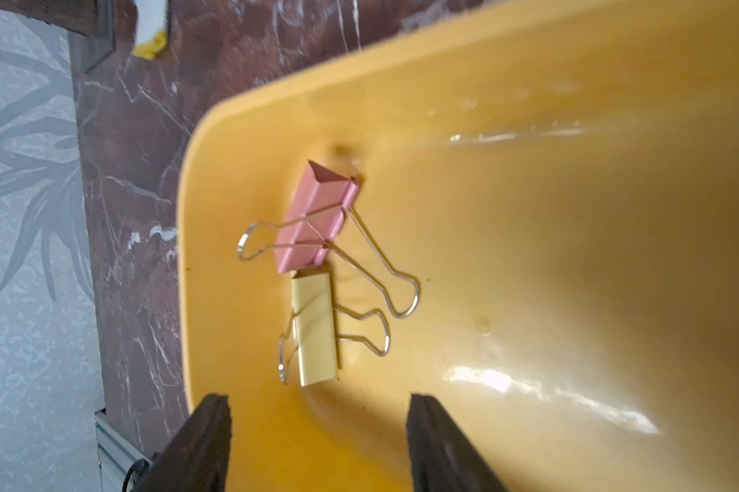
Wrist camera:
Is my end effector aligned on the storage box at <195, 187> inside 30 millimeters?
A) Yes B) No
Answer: B) No
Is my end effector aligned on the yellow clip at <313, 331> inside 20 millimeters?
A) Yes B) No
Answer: B) No
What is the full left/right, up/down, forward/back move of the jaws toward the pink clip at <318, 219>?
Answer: 1 millimeter left, then 3 millimeters up, then 87 millimeters forward
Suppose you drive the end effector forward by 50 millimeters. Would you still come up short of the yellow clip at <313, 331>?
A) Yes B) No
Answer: A) Yes
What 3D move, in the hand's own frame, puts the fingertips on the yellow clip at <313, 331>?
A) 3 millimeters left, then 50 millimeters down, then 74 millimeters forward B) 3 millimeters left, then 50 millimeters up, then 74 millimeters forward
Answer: A) 3 millimeters left, then 50 millimeters down, then 74 millimeters forward
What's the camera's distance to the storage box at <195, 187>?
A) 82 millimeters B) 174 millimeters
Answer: B) 174 millimeters
